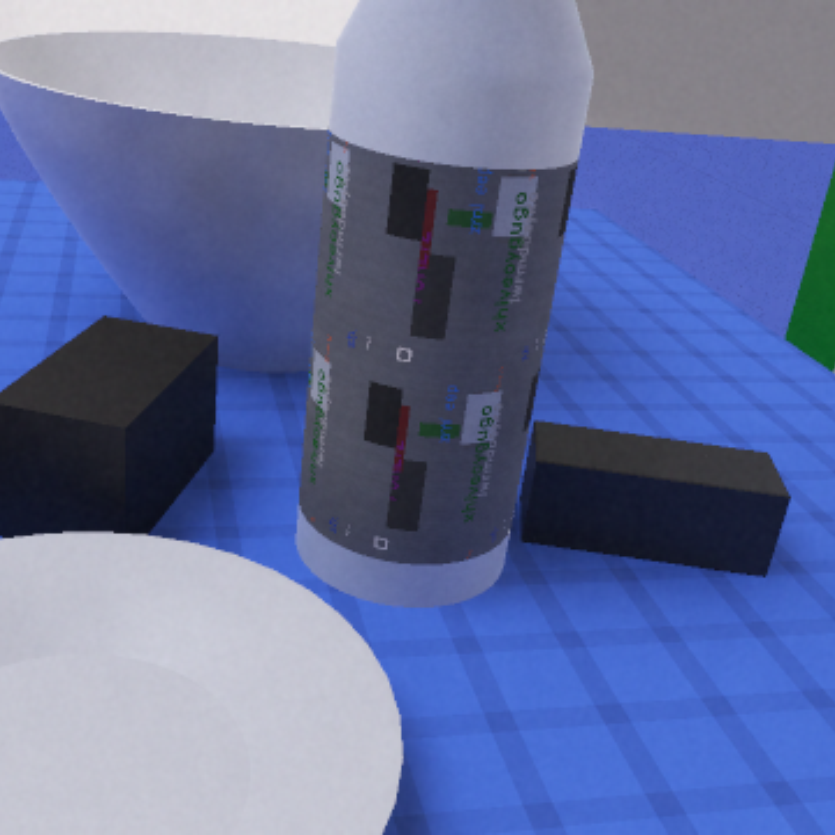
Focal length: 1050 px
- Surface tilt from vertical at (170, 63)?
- 22 degrees
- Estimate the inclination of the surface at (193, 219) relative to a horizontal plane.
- 60 degrees
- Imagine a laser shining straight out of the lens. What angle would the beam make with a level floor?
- 25 degrees
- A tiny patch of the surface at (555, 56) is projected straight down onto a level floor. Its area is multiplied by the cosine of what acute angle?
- 64 degrees
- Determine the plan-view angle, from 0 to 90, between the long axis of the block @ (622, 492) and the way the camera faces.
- 89 degrees
